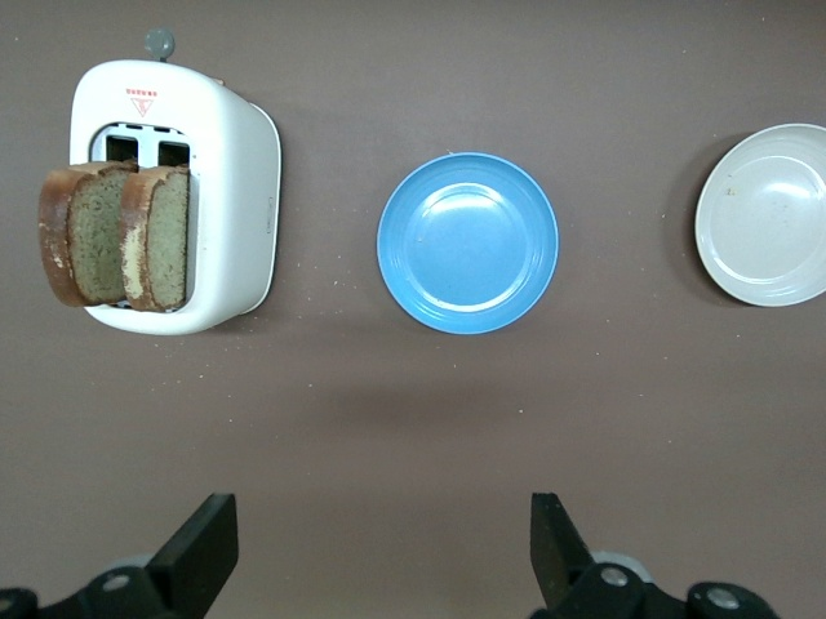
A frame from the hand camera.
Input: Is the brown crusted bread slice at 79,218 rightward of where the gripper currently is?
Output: No.
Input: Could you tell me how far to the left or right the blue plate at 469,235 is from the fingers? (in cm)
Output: 6.7 centimeters to the right.
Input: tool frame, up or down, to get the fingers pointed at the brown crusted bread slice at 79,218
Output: Up.
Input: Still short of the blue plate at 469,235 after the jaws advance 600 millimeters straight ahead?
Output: No.
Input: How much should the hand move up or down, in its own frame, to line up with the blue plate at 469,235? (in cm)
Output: 11.6 centimeters up.
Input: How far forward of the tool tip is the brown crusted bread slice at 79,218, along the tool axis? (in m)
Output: ~0.190 meters.
